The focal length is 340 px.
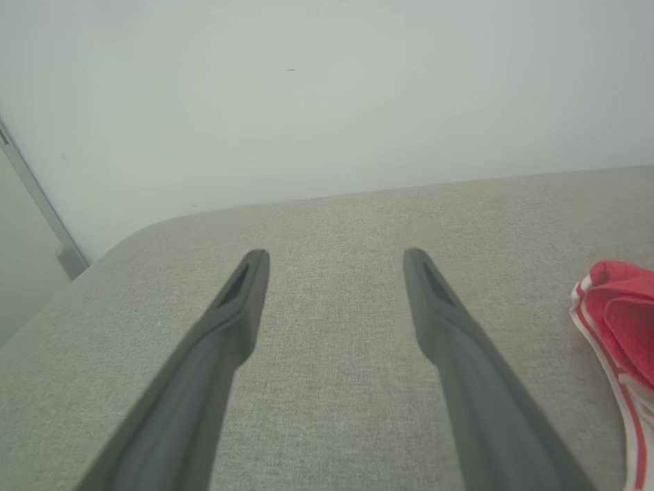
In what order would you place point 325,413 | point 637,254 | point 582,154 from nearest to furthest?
point 325,413 < point 637,254 < point 582,154

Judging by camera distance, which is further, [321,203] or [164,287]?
[321,203]

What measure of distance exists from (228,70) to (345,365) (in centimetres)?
57.1

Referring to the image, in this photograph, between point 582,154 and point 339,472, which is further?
point 582,154

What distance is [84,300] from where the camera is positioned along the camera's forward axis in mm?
388

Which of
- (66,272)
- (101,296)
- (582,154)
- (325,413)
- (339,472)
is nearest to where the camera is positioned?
(339,472)

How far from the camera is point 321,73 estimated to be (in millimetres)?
584

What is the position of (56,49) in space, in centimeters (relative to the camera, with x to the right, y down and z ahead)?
(-50.3, -36.5, 62.6)

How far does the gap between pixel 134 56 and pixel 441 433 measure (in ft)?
2.439

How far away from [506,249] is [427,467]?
0.201 meters

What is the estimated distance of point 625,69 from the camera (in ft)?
1.687

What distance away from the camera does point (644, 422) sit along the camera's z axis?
156 millimetres

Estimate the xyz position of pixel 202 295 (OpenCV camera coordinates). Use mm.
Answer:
(-119, 48, 334)

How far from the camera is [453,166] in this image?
63.9 cm

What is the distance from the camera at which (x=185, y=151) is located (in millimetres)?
699

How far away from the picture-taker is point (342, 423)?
206 millimetres

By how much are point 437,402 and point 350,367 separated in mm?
61

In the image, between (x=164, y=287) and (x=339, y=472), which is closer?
(x=339, y=472)

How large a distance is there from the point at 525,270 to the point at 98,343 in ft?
1.237

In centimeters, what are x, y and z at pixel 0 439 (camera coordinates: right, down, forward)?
(-23.8, 14.1, 24.9)

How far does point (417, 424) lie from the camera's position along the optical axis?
19.7 centimetres

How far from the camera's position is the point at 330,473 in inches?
7.34

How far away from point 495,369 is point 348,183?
63.8 centimetres
